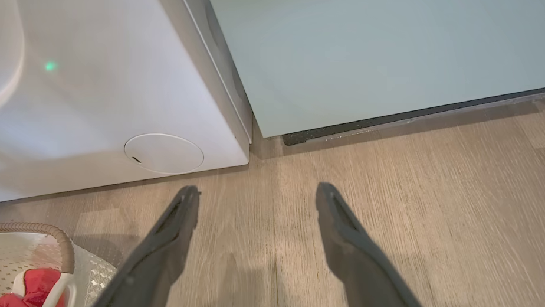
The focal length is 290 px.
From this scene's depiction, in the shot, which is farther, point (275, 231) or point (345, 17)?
point (275, 231)

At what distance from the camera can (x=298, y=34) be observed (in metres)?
0.257

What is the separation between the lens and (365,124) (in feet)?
1.313

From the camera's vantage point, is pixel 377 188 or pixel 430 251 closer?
pixel 430 251

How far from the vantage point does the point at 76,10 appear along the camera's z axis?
21.3 centimetres

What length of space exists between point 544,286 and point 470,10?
1.000ft

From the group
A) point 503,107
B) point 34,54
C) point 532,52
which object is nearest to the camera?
point 34,54

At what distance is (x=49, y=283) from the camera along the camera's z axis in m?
0.407

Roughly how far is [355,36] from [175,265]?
0.832 ft

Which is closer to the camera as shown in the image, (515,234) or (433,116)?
(515,234)

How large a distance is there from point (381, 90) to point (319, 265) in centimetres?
22.9

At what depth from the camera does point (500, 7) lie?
252 mm

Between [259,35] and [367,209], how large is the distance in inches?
10.80

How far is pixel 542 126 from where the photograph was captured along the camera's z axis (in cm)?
41.9

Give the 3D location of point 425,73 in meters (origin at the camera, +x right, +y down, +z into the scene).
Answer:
(0.163, -0.085, 0.315)

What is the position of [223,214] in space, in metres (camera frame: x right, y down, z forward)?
(-0.076, 0.094, 0.444)

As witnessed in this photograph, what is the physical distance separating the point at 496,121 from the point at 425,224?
0.654ft

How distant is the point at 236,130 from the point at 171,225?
0.314 m

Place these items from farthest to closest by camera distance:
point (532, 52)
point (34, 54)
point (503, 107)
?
point (503, 107) > point (532, 52) > point (34, 54)

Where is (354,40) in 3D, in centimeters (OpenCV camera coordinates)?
(7.6, -10.4, 26.9)

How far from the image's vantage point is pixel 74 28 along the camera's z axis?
22.6 centimetres

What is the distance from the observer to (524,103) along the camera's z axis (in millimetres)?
445

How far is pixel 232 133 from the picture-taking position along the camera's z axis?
37.8 cm
